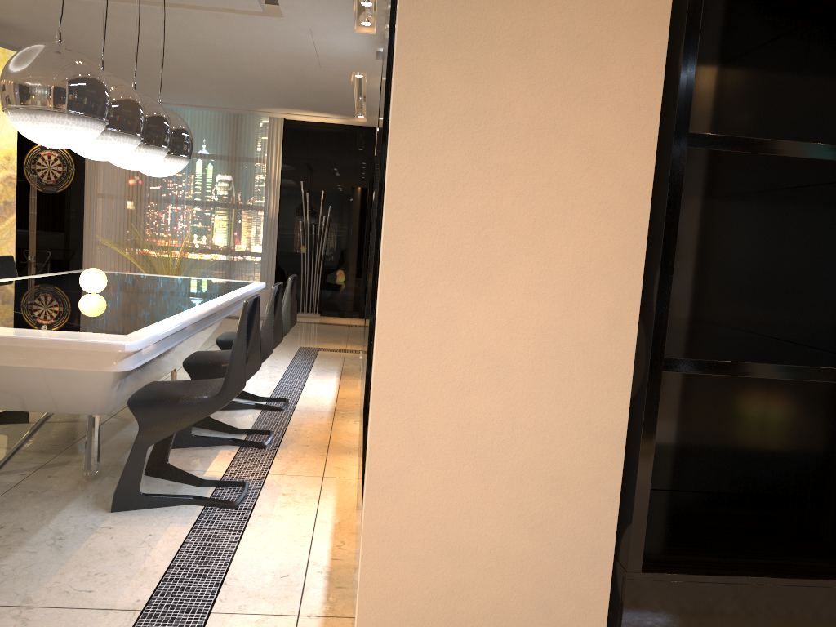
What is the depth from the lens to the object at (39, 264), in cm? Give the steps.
Edge pixels: (23, 256), (50, 256)
Physical size parallel to the image plane ~ 35.1 cm
Size in pixels = 50 - 23 = 27 px
Focal length ~ 720 px
Distance = focal length * physical size / size in pixels = 720 * 35.1 / 27 = 936.0 cm
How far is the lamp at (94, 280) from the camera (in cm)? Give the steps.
Edge pixels: (78, 280), (107, 280)
Physical size parallel to the image plane ~ 14.1 cm
Size in pixels = 107 - 78 = 29 px
Distance = focal length * physical size / size in pixels = 720 * 14.1 / 29 = 350.1 cm
